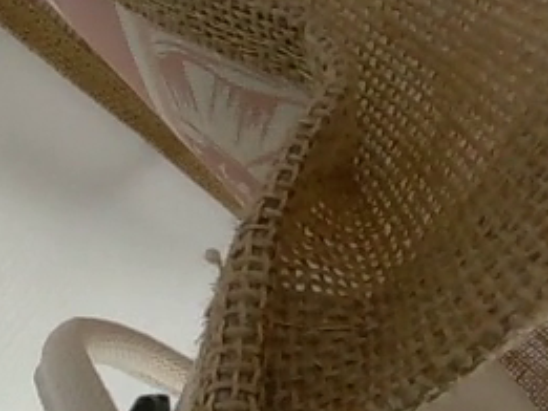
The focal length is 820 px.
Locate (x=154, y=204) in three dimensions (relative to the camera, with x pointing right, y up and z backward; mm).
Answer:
(-54, 0, -364)

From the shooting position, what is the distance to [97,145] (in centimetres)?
32.8

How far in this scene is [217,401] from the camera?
0.089 meters

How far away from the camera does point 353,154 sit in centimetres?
11.0

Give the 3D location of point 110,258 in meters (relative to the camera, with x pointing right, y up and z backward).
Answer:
(-0.073, -0.024, -0.362)

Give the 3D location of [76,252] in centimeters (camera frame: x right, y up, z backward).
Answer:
(-8.5, -2.0, -34.7)

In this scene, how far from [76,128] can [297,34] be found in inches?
8.42

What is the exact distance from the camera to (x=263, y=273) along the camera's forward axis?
9.6 cm

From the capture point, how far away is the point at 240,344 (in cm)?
9.1

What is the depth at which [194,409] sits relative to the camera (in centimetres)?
9.0

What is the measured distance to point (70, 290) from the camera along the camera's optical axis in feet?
1.165

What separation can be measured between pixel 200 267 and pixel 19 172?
0.122 metres

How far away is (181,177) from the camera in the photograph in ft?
1.207

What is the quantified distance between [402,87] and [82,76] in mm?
212

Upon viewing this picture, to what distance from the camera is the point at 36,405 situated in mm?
375
